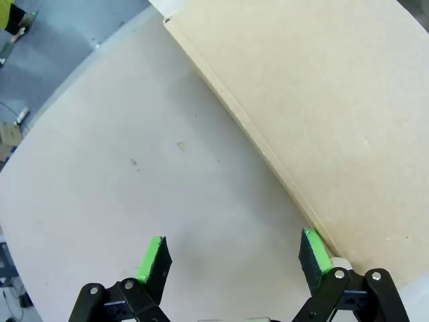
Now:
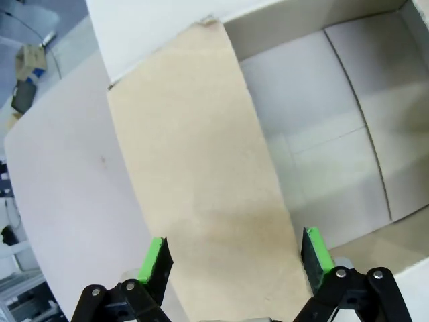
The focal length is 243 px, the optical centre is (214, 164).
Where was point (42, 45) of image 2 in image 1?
[17, 123]
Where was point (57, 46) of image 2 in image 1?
[33, 122]
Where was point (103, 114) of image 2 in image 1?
[126, 110]
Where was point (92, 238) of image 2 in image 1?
hidden
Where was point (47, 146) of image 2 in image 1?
[50, 174]
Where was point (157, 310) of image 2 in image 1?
on the gripper
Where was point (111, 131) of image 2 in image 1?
[141, 125]
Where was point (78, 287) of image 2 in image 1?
out of view
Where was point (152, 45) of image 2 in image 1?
out of view
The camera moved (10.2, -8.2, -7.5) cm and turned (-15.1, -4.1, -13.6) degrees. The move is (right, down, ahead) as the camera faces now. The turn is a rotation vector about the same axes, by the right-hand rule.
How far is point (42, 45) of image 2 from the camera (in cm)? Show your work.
In image 1: (17, 123)
Lens distortion: too large to triangulate
Depth by eye ≈ 147.1 cm
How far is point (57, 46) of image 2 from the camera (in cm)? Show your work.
In image 1: (33, 122)
Lens distortion: too large to triangulate
Depth by eye ≈ 145.4 cm
